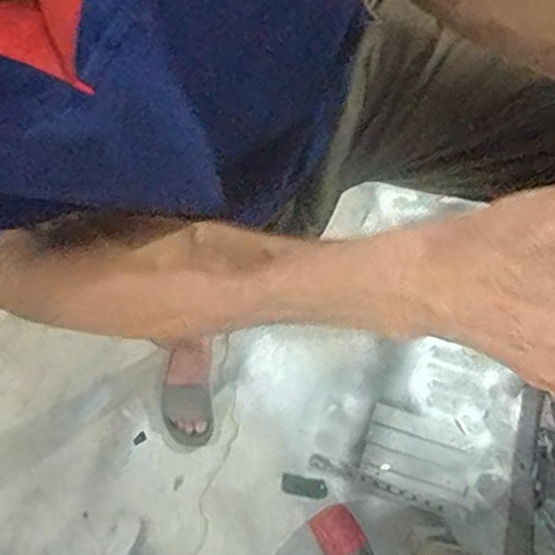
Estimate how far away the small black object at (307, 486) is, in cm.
139.3
